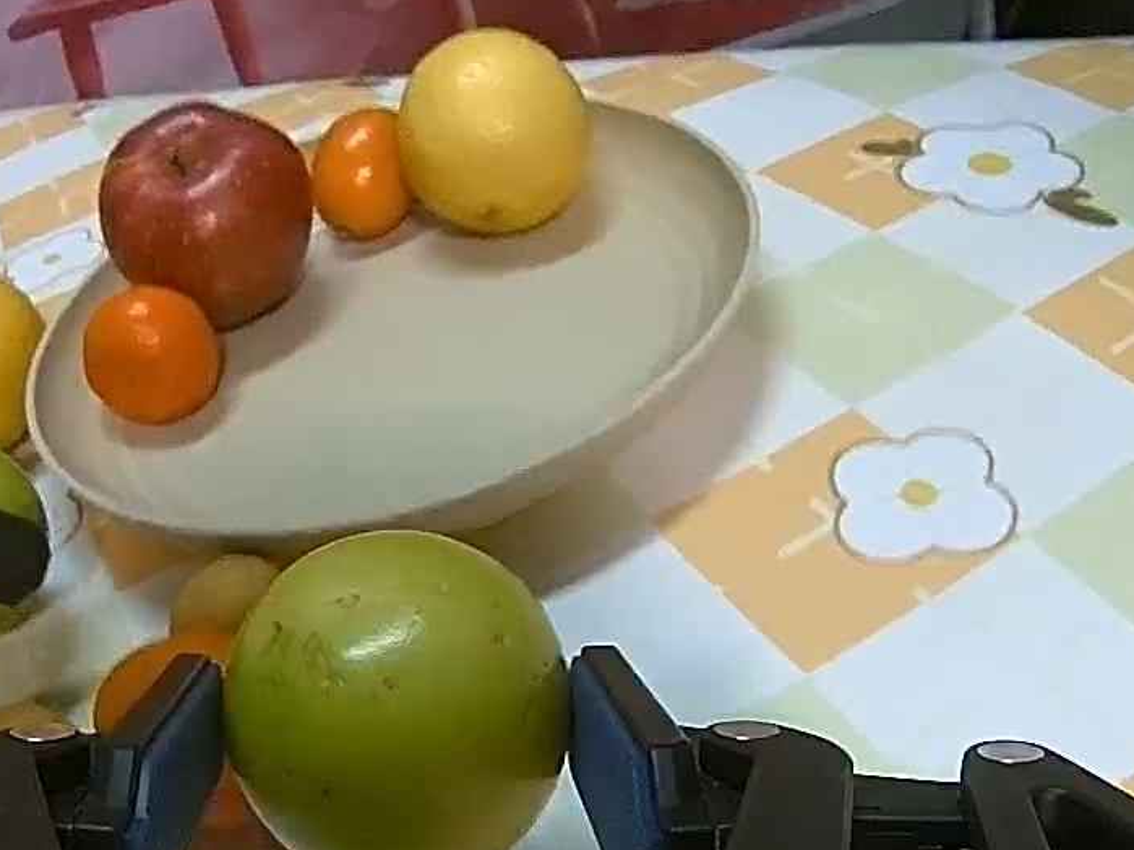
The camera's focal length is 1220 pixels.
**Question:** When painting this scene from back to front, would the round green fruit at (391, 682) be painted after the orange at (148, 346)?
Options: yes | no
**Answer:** yes

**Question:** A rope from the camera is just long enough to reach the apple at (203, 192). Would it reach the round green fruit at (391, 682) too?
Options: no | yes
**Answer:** yes

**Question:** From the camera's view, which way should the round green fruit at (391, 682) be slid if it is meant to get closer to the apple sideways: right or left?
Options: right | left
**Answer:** left

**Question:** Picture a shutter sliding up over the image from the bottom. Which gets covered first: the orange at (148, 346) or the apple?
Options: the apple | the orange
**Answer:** the orange

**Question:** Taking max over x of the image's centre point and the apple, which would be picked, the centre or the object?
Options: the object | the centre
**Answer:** the centre

